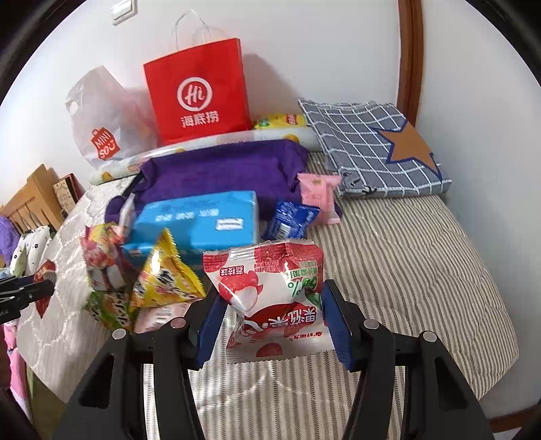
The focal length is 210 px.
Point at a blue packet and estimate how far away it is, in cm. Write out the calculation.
Location: (291, 217)
Opposite edges: (273, 215), (305, 229)
Apparent size = sqrt((305 - 273)^2 + (229 - 215)^2) = 35 px
Actual size ≈ 4.1 cm
Distance = focal length * actual size / apparent size = 210 * 4.1 / 35 = 24.6 cm
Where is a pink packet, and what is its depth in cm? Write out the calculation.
Location: (316, 187)
Opposite edges: (318, 223), (319, 174)
Apparent size = sqrt((319 - 318)^2 + (223 - 174)^2) = 49 px
Actual size ≈ 6.2 cm
Distance = focal length * actual size / apparent size = 210 * 6.2 / 49 = 26.6 cm
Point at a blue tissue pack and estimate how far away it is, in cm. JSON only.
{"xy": [220, 220], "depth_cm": 20.6}
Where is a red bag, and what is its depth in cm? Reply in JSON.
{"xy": [196, 86], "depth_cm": 35.6}
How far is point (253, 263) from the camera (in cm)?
10.0
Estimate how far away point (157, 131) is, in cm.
46.0
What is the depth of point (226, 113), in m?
0.410
